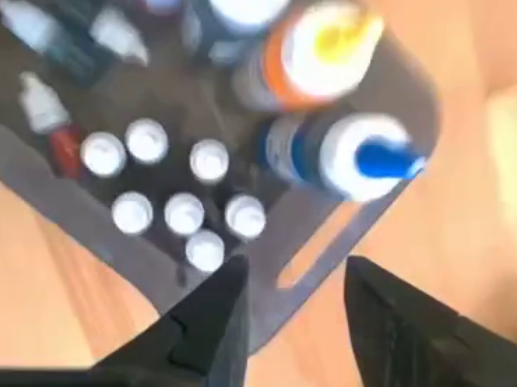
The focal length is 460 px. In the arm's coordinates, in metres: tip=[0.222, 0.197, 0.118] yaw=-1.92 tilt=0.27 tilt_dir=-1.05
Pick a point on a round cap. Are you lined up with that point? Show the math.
Round cap: at (183, 211)
Spot straight below the gripper: (226, 206)
Gap right in the image ≈ -0.021 m
Gap up in the image ≈ -0.001 m
Image right, in the arm's axes = (cos(yaw), sin(yaw)) = (cos(-1.92), sin(-1.92)) = (-0.342, -0.940)
Image up, in the arm's axes = (-sin(yaw), cos(yaw)) = (0.940, -0.342)
Move = gap right * image right + gap up * image up = -0.021 * (-0.342, -0.940) + (-0.001) * (0.940, -0.342) = (0.006, 0.020) m
Goal = tip + move = (0.222, 0.197) + (0.006, 0.020) = (0.228, 0.217) m
Distance to move = sqrt(0.006^2 + 0.020^2) = 0.021 m
Lined up (within 0.02 m)? 0.021 >= 0.02, so no
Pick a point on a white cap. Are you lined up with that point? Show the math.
White cap: at (206, 247)
Spot straight below the gripper: (226, 206)
Gap right in the image ≈ -0.011 m
Gap up in the image ≈ -0.020 m
Image right, in the arm's axes = (cos(yaw), sin(yaw)) = (cos(-1.92), sin(-1.92)) = (-0.342, -0.940)
Image up, in the arm's axes = (-sin(yaw), cos(yaw)) = (0.940, -0.342)
Move = gap right * image right + gap up * image up = -0.011 * (-0.342, -0.940) + (-0.020) * (0.940, -0.342) = (-0.015, 0.017) m
Goal = tip + move = (0.222, 0.197) + (-0.015, 0.017) = (0.207, 0.214) m
Distance to move = sqrt((-0.015)^2 + 0.017^2) = 0.023 m
Lined up (within 0.02 m)? 0.023 >= 0.02, so no
